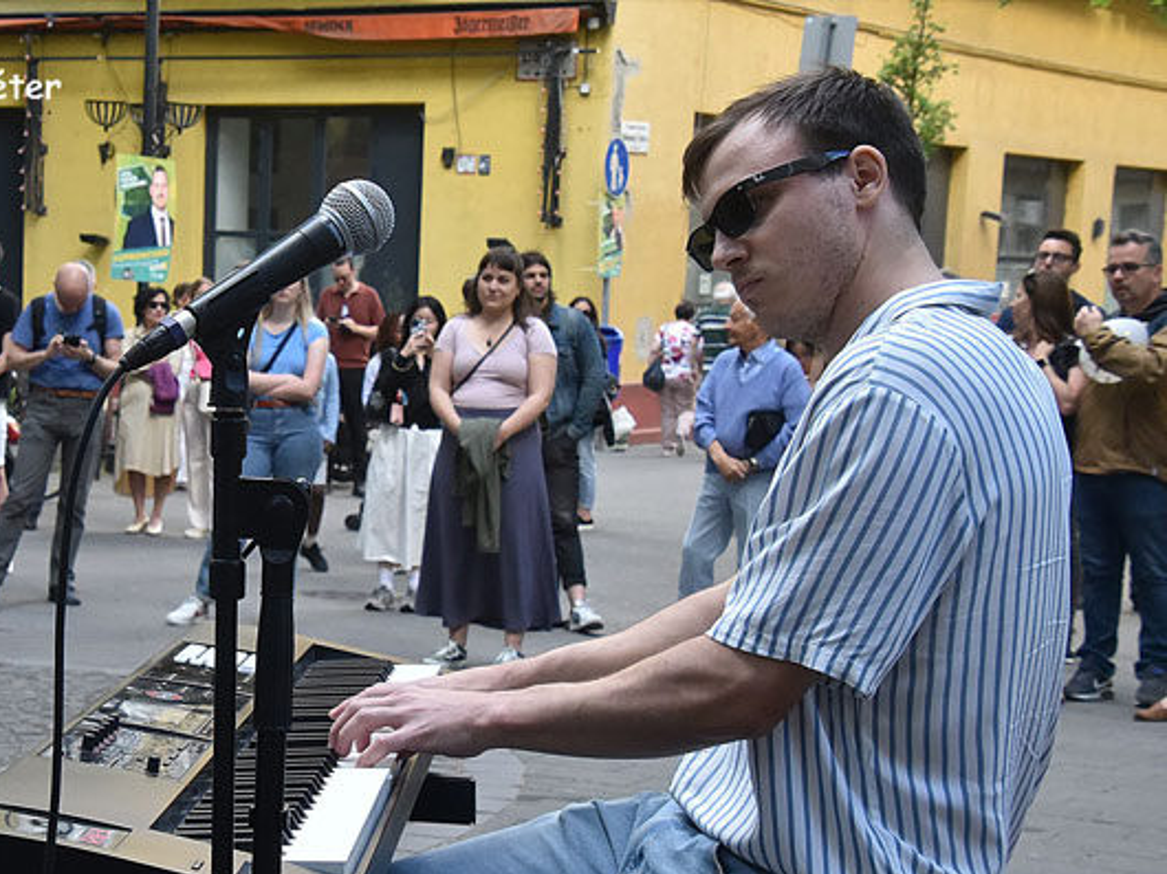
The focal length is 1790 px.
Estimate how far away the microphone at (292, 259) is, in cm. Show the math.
Edges: (126, 372), (371, 182)
Physical span parallel to the image plane ≈ 39.9 cm
Span in pixels = sqrt((371 - 126)^2 + (372 - 182)^2) = 310 px
Depth = focal length * physical span / span in pixels = 1790 * 39.9 / 310 = 230.4 cm
